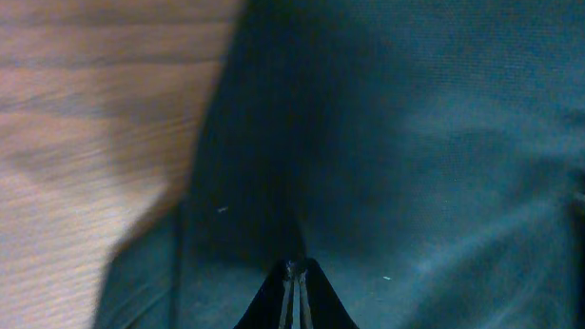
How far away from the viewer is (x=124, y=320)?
12.8cm

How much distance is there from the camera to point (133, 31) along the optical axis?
0.115 metres

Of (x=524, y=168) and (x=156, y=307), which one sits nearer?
(x=156, y=307)

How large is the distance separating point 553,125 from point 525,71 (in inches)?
1.51

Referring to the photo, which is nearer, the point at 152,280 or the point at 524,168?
the point at 152,280

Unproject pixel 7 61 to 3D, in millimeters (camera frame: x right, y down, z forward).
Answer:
(-100, -36, 107)

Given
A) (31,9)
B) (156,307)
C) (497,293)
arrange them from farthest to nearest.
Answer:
(497,293) → (156,307) → (31,9)

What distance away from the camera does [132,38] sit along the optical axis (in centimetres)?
11.5

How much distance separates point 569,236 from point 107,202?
255 millimetres

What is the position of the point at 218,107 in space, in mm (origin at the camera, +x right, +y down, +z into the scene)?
(-30, -23, 125)

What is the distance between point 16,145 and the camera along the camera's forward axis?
0.367 feet

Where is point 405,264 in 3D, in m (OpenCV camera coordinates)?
(0.058, 0.052, 0.158)

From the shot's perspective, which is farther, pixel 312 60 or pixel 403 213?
pixel 403 213

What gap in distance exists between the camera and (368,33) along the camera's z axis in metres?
0.130

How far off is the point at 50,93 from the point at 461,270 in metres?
0.209

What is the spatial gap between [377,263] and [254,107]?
9.7 centimetres

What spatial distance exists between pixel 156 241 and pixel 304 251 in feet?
0.212

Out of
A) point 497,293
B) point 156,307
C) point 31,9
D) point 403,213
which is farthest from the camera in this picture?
point 497,293

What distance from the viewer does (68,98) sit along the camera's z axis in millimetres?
113

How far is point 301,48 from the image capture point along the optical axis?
126 millimetres

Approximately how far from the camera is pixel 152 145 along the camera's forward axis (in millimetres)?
123

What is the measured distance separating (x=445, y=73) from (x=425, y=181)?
51mm

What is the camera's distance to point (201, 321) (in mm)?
136
